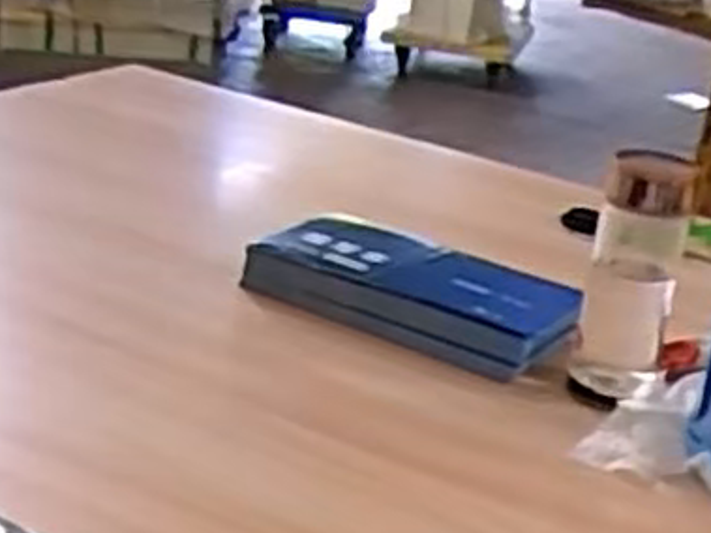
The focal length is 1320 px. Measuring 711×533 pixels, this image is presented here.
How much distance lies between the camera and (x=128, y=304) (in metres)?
1.042

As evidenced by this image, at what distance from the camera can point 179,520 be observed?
2.541ft

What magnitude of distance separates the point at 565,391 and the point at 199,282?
323 mm

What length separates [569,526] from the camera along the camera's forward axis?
835mm

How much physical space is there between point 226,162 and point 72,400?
58.5 centimetres

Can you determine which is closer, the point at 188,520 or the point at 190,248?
the point at 188,520

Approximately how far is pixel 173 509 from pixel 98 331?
236 millimetres

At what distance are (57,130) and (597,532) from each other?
2.731 ft

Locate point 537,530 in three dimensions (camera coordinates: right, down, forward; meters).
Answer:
(0.114, 0.166, 0.825)

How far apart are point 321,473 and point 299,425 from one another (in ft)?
0.209

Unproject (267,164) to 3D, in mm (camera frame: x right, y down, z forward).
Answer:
(-95, -110, 1429)

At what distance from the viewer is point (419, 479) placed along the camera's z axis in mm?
859

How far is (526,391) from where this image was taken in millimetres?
1000

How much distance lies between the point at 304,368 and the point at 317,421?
0.237 ft

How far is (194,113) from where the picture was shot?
1.533 meters

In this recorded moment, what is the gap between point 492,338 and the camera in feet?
3.292

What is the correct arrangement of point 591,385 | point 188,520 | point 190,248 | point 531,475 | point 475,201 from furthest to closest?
point 475,201 > point 190,248 > point 591,385 > point 531,475 > point 188,520

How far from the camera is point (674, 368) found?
1.021 m

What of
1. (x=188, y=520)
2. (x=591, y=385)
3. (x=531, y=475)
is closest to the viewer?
(x=188, y=520)

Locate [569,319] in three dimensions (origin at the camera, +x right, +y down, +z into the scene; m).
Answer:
(0.173, 0.043, 1.066)

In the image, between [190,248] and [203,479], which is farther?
[190,248]

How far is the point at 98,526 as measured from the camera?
760mm
